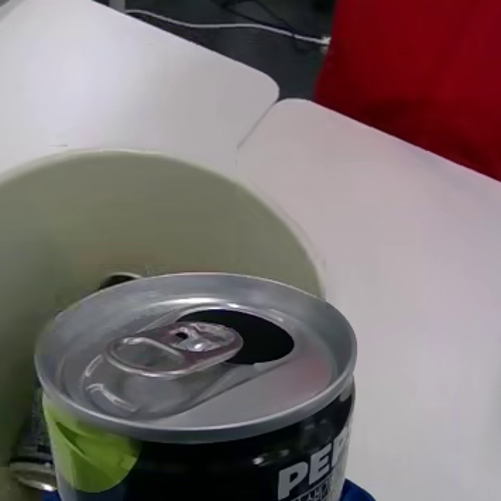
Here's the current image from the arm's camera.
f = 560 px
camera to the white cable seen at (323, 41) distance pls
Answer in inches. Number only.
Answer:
80.8
